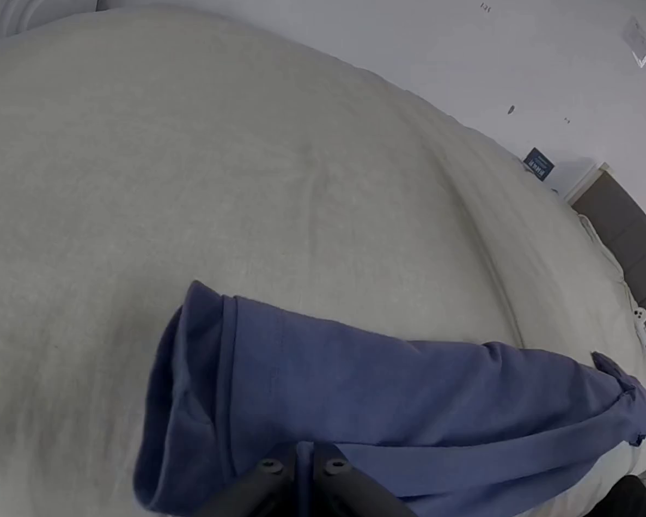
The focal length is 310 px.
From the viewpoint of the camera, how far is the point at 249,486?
0.214 feet

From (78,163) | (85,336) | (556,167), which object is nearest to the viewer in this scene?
(85,336)

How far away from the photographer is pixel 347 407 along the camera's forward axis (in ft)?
0.406

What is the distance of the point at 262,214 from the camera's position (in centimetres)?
20.0

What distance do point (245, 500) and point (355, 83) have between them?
2.320 feet

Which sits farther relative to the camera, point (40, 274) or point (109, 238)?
point (109, 238)

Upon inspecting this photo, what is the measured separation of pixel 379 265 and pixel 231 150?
0.148 m

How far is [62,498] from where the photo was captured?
2.40 inches

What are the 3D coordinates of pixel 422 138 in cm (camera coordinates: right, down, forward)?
(17.2, -21.3, 50.5)

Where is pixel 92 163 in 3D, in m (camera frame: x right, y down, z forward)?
(-0.155, -0.073, 0.170)

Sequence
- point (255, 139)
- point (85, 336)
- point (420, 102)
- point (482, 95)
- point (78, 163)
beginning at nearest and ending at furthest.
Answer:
point (85, 336) < point (78, 163) < point (255, 139) < point (420, 102) < point (482, 95)

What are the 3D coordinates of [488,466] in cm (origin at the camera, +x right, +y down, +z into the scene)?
(9.5, 11.0, 12.8)

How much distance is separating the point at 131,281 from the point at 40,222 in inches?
2.93

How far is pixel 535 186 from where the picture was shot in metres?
0.931

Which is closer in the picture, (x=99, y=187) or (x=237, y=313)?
(x=237, y=313)

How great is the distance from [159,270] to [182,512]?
11.3 centimetres

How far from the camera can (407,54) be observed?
95.7cm

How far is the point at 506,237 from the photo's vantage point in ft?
1.297

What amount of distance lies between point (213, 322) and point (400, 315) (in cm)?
12.2

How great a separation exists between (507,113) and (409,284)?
1.291 m

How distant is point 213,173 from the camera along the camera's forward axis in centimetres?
20.9

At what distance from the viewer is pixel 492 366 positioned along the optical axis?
0.588 ft

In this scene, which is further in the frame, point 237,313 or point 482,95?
point 482,95
